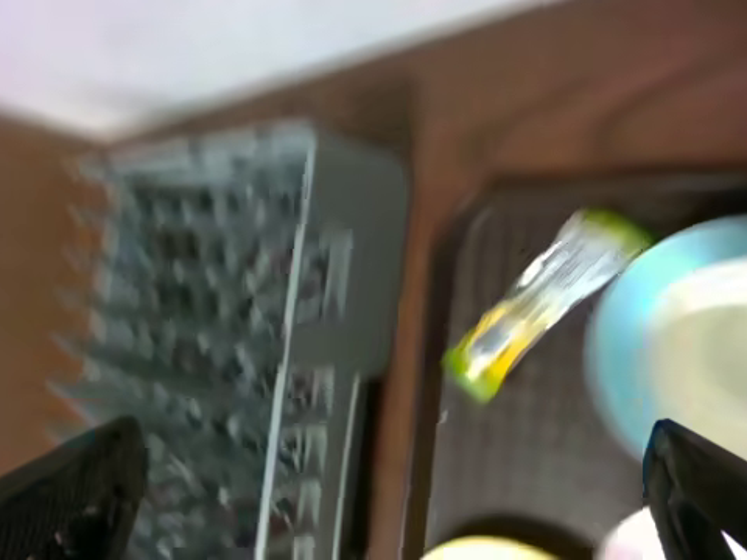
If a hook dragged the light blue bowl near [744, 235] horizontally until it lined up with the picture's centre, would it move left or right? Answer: Left.
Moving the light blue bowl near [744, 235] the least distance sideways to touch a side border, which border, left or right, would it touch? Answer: Right.
